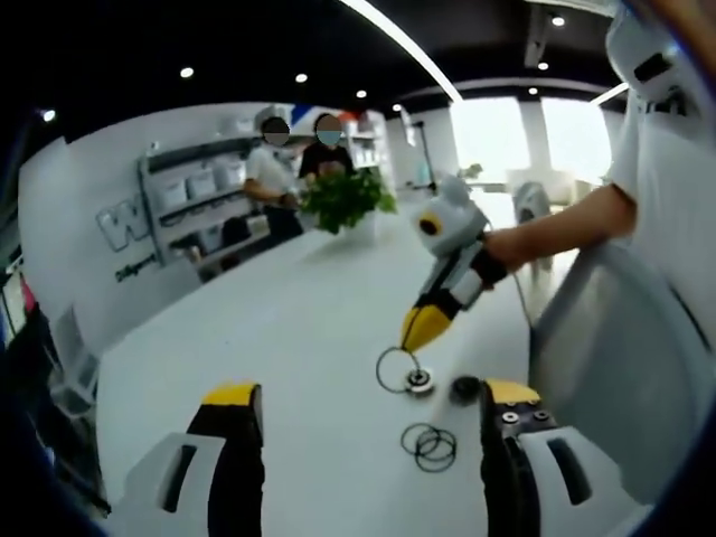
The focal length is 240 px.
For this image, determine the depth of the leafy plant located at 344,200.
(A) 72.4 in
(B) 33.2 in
B
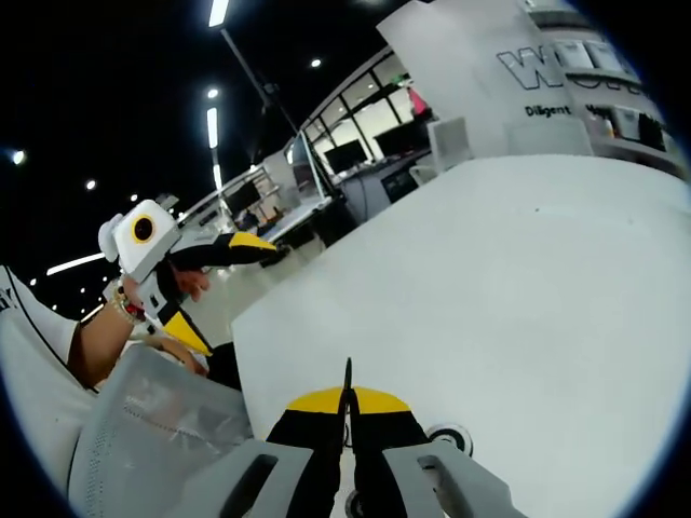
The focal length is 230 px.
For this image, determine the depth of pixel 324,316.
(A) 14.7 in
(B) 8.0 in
A
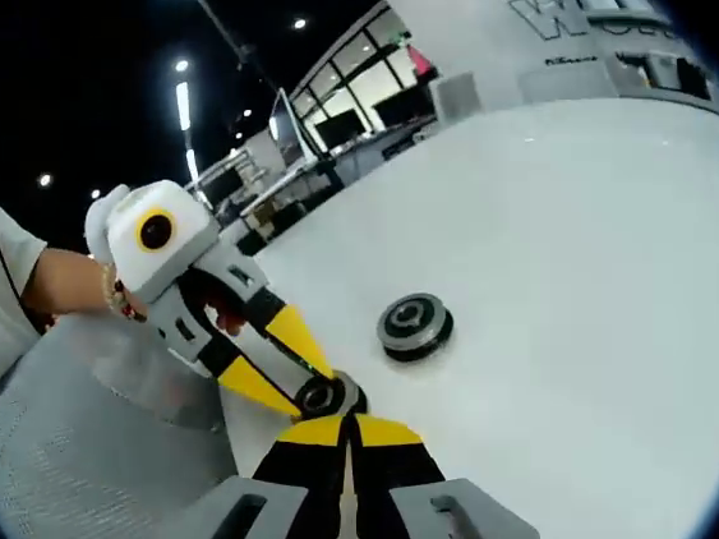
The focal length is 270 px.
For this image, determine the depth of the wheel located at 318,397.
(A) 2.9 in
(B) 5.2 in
B
